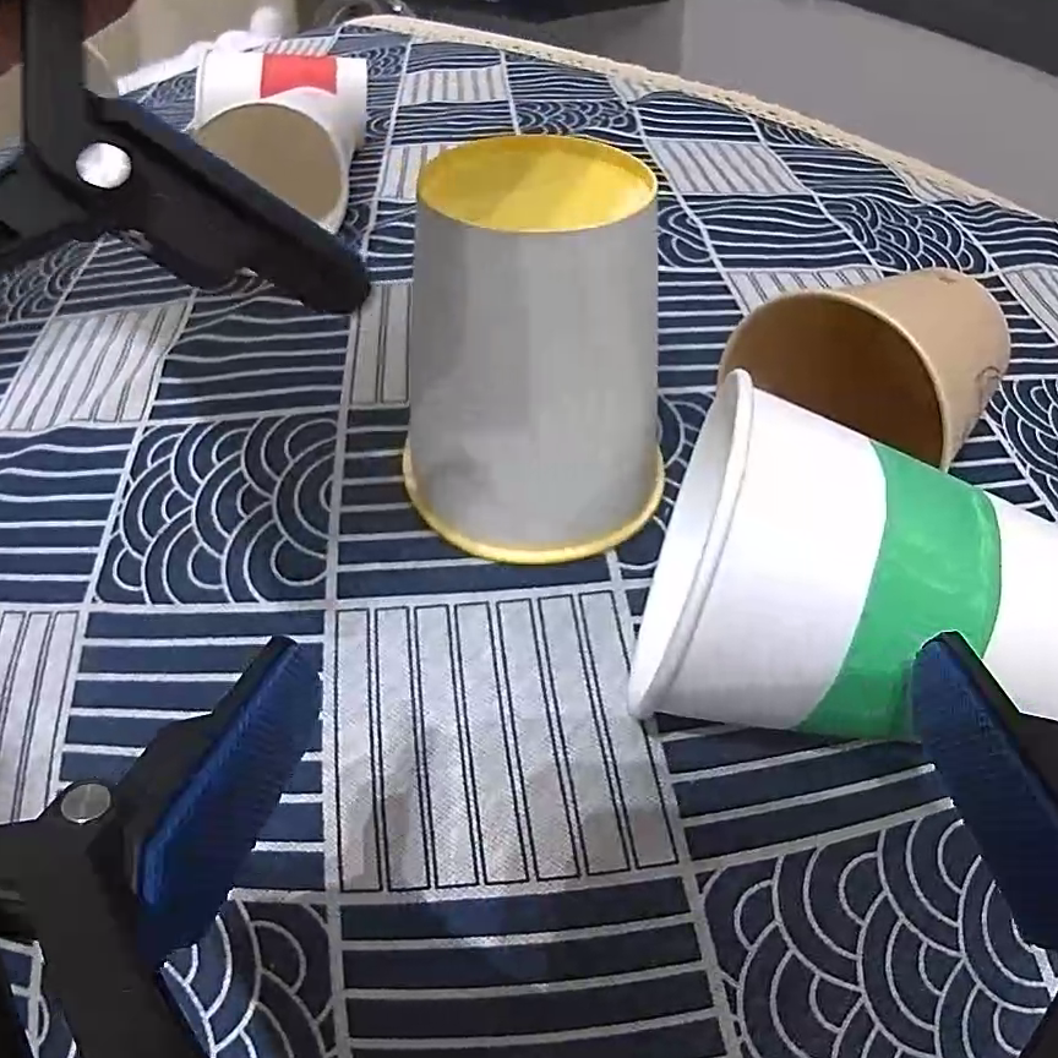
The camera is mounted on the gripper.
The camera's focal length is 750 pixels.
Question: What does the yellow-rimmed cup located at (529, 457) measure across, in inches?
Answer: 2.2 inches

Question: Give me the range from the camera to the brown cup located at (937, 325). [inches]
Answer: 7.0 inches

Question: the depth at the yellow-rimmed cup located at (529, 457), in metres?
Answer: 0.174 metres

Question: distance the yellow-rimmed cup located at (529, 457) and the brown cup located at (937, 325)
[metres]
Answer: 0.107 metres

